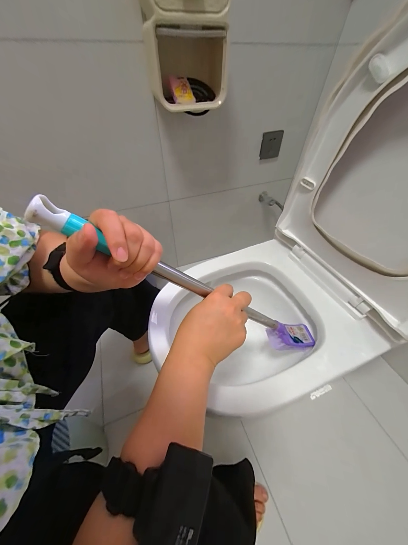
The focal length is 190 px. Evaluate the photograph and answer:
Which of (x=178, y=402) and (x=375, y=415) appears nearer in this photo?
(x=178, y=402)

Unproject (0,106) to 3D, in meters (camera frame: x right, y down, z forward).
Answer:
(-0.845, -0.690, 0.808)

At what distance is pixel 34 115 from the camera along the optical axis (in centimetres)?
82.5

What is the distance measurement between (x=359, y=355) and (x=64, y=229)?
493 mm

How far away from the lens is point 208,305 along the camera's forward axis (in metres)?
0.249

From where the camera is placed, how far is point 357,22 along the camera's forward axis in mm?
532

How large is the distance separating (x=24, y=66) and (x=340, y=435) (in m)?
1.653

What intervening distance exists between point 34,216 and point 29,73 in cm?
99.1

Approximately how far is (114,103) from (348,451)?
4.520ft

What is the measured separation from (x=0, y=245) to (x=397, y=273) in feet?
1.871

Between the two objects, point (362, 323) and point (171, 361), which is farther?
point (362, 323)

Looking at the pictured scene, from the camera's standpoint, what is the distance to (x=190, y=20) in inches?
15.58

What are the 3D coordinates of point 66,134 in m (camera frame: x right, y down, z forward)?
(-0.618, -0.617, 0.872)

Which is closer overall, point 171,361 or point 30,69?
point 171,361

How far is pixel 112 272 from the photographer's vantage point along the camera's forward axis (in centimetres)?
20.1

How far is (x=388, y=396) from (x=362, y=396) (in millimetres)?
75

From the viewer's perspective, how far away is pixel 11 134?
2.923 ft

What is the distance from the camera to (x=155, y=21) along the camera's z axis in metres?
0.389

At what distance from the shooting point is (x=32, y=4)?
473 millimetres

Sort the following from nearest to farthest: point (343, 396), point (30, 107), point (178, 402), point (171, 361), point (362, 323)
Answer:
point (178, 402) → point (171, 361) → point (362, 323) → point (343, 396) → point (30, 107)

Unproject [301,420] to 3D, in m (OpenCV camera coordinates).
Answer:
(0.349, 0.530, 0.696)

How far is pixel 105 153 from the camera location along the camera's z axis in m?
0.899

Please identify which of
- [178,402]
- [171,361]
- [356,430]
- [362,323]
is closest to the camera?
[178,402]
